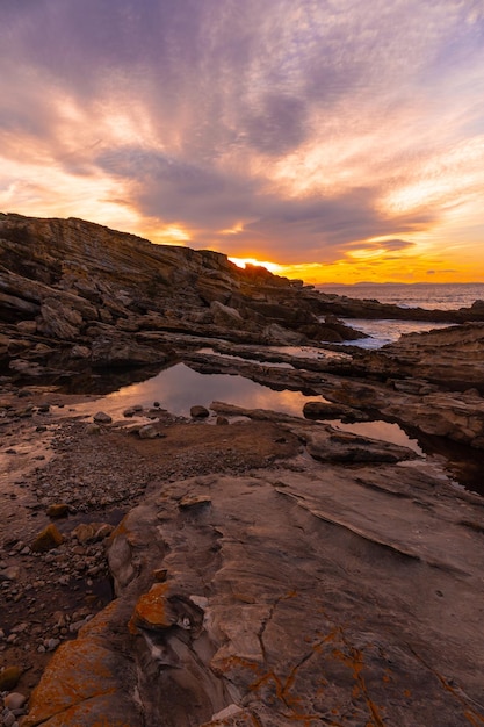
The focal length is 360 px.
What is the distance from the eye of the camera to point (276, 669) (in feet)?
15.4

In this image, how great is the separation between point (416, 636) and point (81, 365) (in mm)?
35950

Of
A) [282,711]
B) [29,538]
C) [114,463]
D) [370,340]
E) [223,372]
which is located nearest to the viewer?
[282,711]

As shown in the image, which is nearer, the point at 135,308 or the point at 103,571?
the point at 103,571

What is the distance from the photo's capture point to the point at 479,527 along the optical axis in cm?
1030

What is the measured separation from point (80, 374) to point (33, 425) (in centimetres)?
1375

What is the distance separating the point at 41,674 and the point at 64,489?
7.01 m

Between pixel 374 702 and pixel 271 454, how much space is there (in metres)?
13.0

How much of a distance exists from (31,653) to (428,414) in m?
21.3

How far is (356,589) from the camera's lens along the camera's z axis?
683 cm

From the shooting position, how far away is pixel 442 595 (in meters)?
7.04

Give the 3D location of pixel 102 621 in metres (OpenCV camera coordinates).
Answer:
(-2.55, 4.73, 6.64)

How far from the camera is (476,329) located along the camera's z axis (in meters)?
29.5

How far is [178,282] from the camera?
79938 mm

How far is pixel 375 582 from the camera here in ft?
23.6

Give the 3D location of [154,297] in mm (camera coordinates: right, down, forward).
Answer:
(-18038, -13588, 75125)

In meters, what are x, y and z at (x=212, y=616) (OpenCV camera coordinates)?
(-0.45, 3.96, 5.68)

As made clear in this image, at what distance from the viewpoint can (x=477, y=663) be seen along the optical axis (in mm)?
5305

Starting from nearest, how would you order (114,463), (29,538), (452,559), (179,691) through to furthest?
(179,691), (452,559), (29,538), (114,463)

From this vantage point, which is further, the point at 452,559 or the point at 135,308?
the point at 135,308

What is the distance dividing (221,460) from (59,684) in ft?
36.5

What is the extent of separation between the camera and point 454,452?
1877cm

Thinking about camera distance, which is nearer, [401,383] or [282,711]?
[282,711]
